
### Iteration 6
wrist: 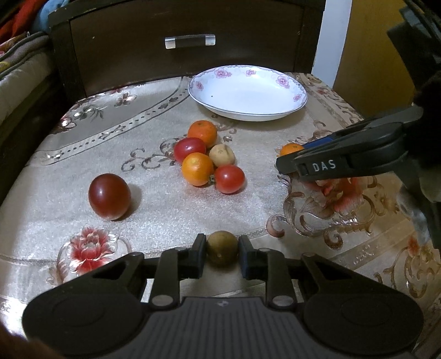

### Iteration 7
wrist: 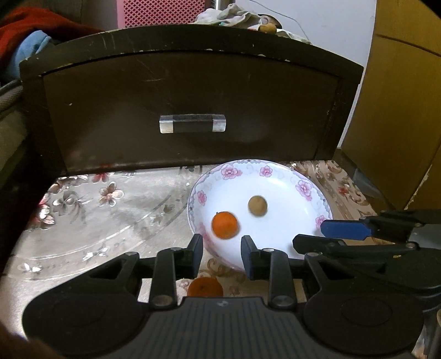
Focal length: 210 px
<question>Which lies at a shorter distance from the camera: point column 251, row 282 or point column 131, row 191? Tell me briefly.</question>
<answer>I'd say point column 251, row 282.</answer>
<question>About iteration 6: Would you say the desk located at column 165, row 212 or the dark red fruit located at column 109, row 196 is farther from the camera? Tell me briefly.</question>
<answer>The desk, it's more distant.</answer>
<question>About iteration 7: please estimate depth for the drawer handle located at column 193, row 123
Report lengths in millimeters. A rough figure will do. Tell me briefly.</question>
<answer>Looks like 262 mm.</answer>
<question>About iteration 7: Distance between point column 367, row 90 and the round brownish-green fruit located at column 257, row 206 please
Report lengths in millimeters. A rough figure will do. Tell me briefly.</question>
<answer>816 mm or so.</answer>
